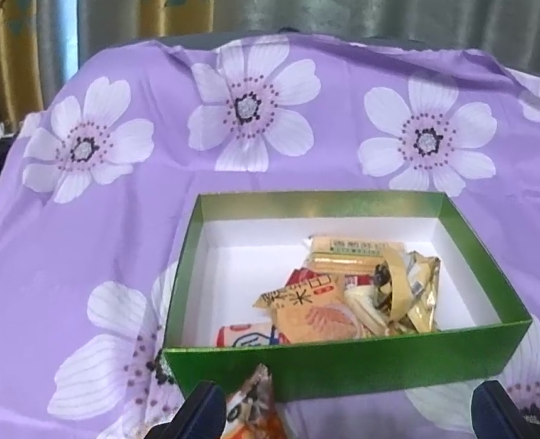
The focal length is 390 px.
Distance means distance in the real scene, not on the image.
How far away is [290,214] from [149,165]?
0.313 metres

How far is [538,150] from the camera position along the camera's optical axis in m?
0.533

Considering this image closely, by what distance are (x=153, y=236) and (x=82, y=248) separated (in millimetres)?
91

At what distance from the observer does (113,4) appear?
2.924ft

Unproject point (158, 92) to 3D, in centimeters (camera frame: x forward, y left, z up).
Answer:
(60.3, 18.9, 21.1)

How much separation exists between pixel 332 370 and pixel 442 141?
48.0 centimetres

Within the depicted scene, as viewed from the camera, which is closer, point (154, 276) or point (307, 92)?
point (154, 276)

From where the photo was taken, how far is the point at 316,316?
27.4cm

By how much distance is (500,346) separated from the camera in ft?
0.799

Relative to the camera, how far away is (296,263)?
40.6cm

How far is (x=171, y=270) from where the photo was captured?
401mm

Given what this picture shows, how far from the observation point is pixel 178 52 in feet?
1.815

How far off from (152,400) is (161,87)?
492 mm

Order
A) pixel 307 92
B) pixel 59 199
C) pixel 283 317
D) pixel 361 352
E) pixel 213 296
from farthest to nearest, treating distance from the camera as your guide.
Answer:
pixel 307 92 → pixel 59 199 → pixel 213 296 → pixel 283 317 → pixel 361 352

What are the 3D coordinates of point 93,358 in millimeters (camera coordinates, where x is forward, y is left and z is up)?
(300, 160, -112)

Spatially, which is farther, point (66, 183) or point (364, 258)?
point (66, 183)

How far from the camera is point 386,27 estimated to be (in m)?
0.933

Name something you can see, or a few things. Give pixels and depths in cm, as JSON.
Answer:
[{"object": "green box", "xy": [354, 371], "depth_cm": 24.9}]
